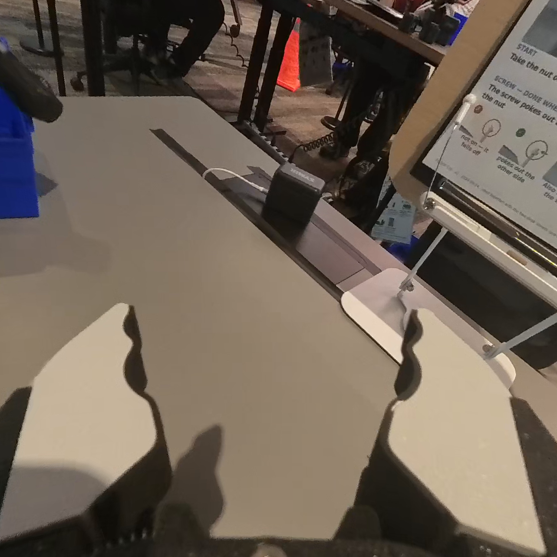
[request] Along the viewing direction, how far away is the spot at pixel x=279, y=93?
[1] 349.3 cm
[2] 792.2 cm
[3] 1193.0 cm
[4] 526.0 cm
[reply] 1
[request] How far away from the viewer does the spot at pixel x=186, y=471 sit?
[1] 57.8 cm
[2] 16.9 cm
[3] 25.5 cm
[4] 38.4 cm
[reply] 3
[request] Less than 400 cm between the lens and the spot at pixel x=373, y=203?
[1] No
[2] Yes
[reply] 2
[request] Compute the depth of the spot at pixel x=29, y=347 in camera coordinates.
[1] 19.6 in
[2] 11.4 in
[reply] 2
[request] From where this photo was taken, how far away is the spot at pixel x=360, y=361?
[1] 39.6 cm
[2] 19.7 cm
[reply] 1
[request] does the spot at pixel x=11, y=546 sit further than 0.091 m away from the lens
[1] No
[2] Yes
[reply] 1
